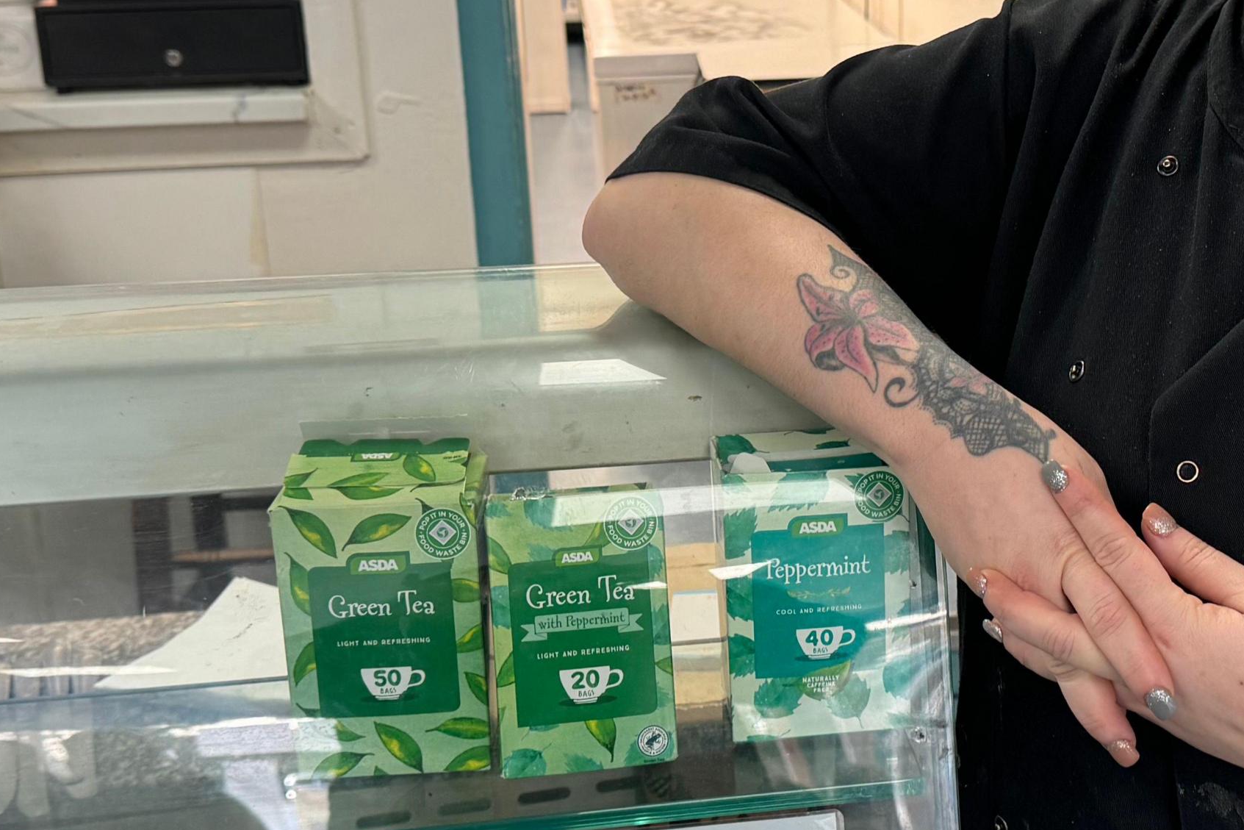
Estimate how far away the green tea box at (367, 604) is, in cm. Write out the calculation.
Edges: (376, 439), (380, 774)
True span ~ 14.4 cm
Apparent span = sqrt((380 - 376)**2 + (774 - 439)**2) = 335 px
Focal length ~ 1780 px
Distance from the camera = focal length * true span / apparent span = 1780 * 14.4 / 335 = 76.5 cm
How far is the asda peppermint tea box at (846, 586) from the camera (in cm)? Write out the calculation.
Edges: (832, 431), (832, 733)
True span ~ 13.9 cm
Apparent span = 733 - 431 = 302 px
Distance from the camera = focal length * true span / apparent span = 1780 * 13.9 / 302 = 81.9 cm
